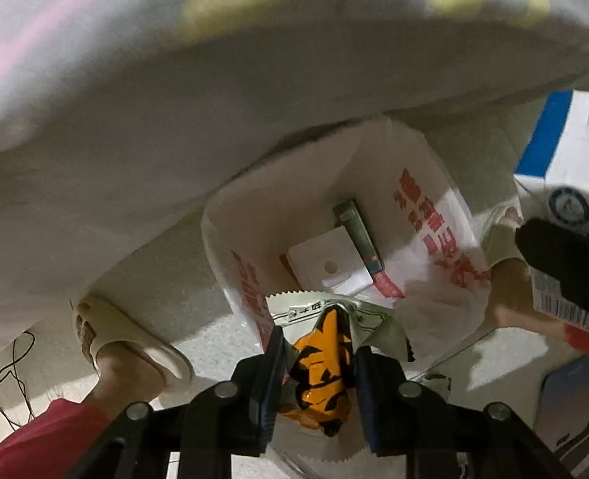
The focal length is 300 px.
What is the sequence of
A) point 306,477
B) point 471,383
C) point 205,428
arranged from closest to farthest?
point 205,428 < point 306,477 < point 471,383

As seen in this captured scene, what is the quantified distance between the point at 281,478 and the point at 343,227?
476mm

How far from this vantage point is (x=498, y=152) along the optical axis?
0.478 meters

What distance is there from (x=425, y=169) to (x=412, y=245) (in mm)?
126

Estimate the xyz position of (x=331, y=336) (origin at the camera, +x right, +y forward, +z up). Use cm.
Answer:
(1.2, 9.8, -3.3)

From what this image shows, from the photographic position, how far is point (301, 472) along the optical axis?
32.6 centimetres

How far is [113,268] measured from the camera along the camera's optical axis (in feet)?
1.553

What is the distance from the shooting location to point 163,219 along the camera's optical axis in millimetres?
242

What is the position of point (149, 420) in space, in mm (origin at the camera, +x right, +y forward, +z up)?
(-40, 61, -47)

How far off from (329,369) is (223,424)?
0.134 feet

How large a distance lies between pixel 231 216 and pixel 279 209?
0.087m

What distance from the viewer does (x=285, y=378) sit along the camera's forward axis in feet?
0.312

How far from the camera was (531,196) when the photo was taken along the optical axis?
0.223 ft

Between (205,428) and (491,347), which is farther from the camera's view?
(491,347)

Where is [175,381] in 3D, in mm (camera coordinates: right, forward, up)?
(-208, 435, -236)

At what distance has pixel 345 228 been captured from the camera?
16.68 inches

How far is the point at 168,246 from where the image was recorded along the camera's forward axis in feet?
1.559

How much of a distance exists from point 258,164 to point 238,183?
2.3cm

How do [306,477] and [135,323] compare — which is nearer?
[306,477]

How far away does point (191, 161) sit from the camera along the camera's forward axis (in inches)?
6.30

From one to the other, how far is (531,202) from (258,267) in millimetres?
286

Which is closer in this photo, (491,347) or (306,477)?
(306,477)

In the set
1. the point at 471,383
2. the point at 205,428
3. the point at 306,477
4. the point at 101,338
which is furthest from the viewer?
the point at 471,383
